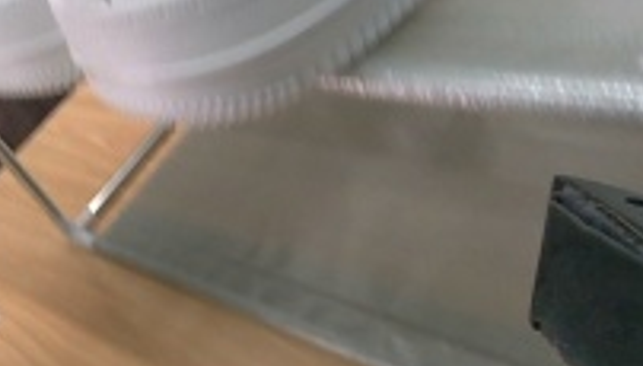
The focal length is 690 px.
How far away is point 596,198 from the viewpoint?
0.311 feet

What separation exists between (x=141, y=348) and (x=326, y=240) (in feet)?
0.420

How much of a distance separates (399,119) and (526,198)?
0.104 meters

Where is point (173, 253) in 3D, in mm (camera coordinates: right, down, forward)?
(-98, 46, 448)

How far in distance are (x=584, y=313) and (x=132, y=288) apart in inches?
15.18

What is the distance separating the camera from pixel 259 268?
1.358ft

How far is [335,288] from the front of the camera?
386 mm

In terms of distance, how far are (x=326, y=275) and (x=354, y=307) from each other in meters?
0.029

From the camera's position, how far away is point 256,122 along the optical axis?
1.663 ft

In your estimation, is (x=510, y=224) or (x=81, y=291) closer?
(x=510, y=224)

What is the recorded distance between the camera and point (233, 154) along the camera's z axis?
0.492m

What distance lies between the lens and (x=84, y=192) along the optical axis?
53.1cm

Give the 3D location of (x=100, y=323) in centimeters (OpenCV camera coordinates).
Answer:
(-14.3, 9.1, 43.2)

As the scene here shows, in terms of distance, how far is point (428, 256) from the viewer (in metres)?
0.380

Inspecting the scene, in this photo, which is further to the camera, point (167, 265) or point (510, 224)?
point (167, 265)

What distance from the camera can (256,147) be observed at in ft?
1.603

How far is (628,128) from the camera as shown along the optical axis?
39.1 cm

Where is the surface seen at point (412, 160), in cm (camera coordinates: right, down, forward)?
(5.2, -1.4, 43.0)

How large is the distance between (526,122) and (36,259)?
351mm

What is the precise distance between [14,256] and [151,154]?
0.439ft
